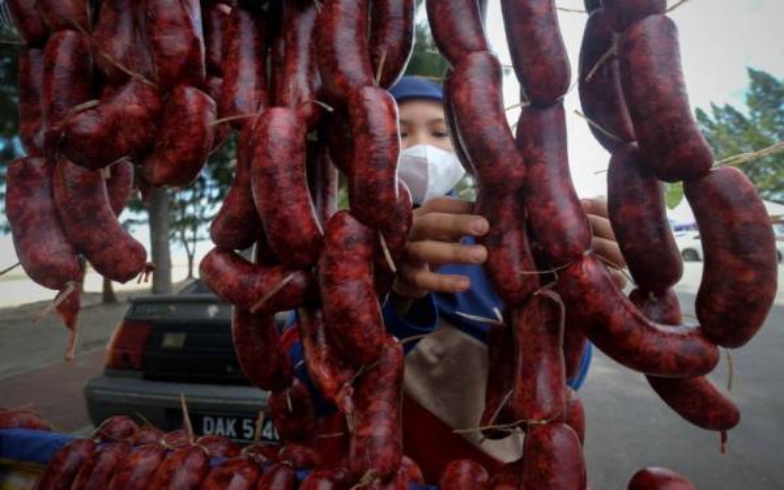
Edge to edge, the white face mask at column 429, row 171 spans 0.13 m.
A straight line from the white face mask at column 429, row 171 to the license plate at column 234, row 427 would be 1.67 m long.
